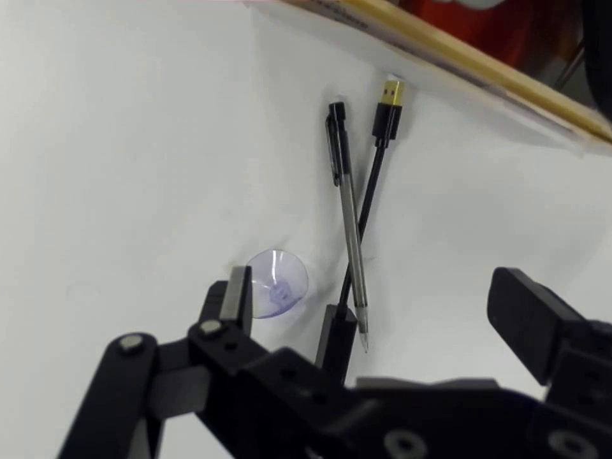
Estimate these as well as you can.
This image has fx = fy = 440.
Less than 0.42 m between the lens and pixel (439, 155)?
Yes.
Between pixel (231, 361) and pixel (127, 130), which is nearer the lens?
It's pixel (231, 361).
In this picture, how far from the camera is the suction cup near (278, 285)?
It's roughly 0.275 m from the lens.
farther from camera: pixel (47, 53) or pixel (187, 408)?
Pixel (47, 53), it's more distant.
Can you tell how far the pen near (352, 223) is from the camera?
The camera is 0.260 m from the pen near (352, 223).
